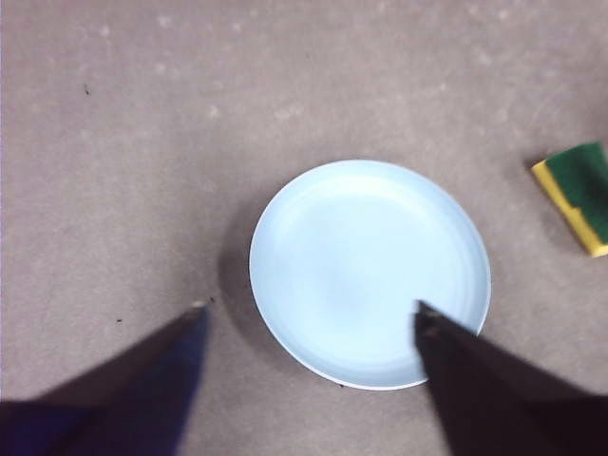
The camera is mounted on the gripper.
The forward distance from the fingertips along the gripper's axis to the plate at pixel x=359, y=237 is 250 millimetres.
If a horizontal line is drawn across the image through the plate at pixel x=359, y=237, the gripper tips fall below it.
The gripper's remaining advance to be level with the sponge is 288 millimetres.
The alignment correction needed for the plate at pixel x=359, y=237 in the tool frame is 44 millimetres right and 74 millimetres down.
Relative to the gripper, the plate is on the right.
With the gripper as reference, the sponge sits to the right.
